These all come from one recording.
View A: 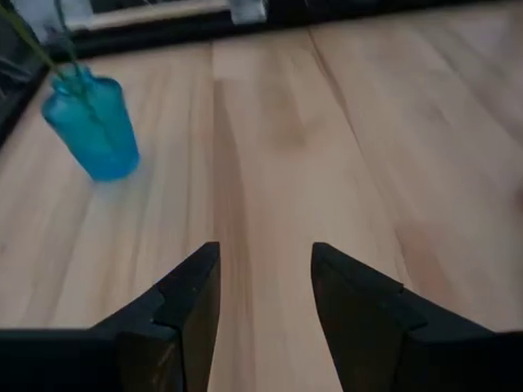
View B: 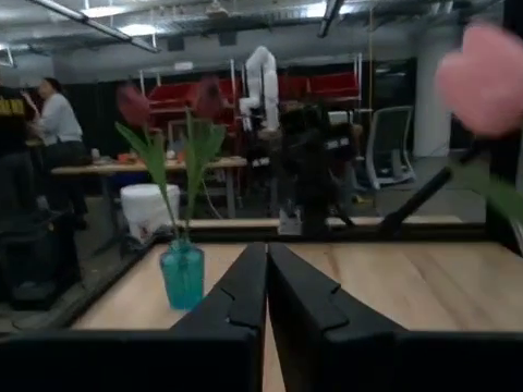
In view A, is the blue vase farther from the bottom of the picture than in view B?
yes
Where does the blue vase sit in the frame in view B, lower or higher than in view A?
lower
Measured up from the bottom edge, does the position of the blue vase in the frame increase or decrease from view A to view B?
decrease
